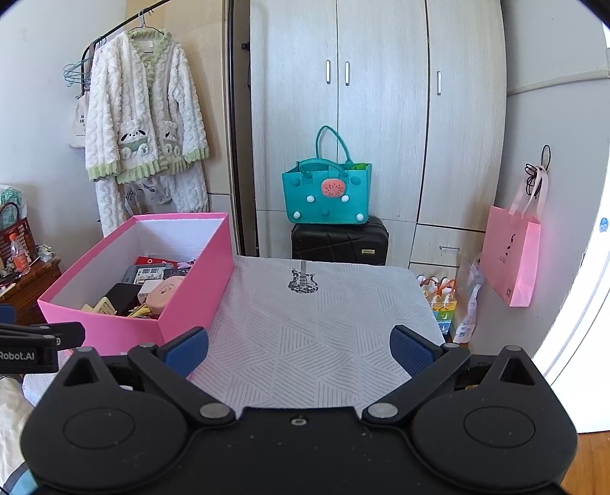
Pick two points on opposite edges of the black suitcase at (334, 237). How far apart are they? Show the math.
Physical span: about 36.0 cm
Opposite edges: (291, 235), (388, 241)
Apparent span = sqrt((388 - 291)^2 + (241 - 235)^2) = 97 px
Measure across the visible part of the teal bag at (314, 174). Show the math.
Physical span: about 31.2 cm
Opposite edges: (282, 174), (370, 175)
Apparent span = sqrt((370 - 282)^2 + (175 - 174)^2) = 88 px
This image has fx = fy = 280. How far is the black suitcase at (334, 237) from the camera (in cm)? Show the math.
Depth = focal length * physical span / apparent span = 280 * 36.0 / 97 = 103.9 cm
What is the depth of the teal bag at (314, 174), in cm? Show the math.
Depth = focal length * physical span / apparent span = 280 * 31.2 / 88 = 99.3 cm
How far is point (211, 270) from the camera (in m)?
0.407
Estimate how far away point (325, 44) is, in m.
0.853
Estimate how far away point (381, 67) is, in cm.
86.5
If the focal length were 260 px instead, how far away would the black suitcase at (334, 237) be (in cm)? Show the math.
Depth = focal length * physical span / apparent span = 260 * 36.0 / 97 = 96.5 cm
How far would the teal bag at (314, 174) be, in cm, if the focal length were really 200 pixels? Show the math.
Depth = focal length * physical span / apparent span = 200 * 31.2 / 88 = 70.9 cm
